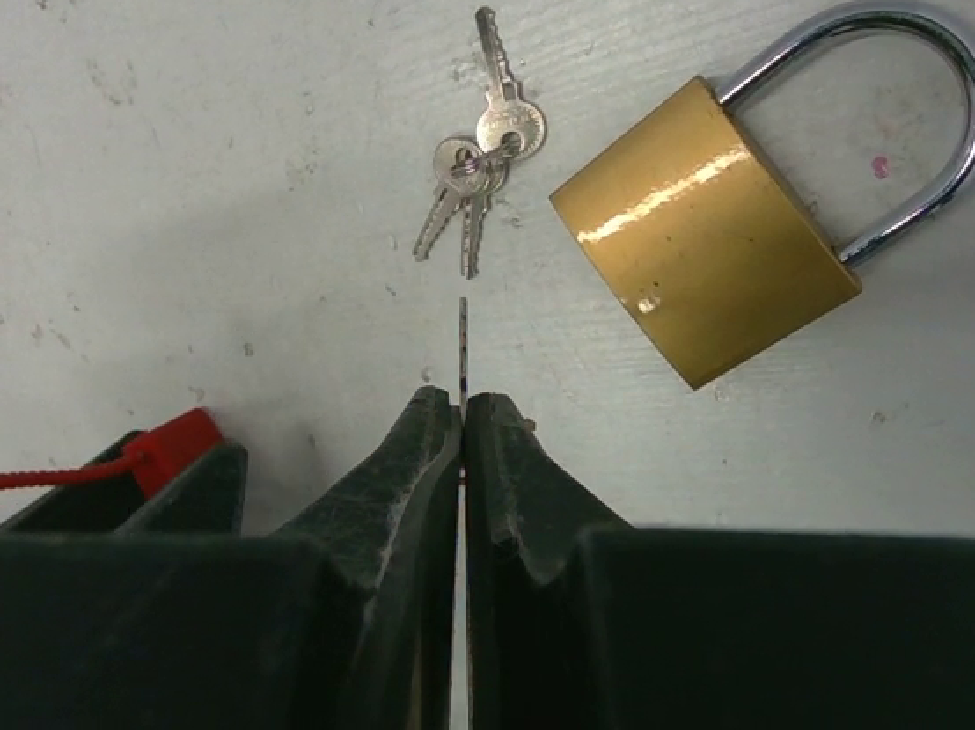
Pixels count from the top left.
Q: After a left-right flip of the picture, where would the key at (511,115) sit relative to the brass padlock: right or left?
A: right
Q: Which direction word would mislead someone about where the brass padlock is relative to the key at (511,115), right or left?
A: left
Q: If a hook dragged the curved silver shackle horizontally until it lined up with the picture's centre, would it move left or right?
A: left
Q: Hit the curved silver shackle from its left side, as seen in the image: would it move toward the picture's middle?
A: no
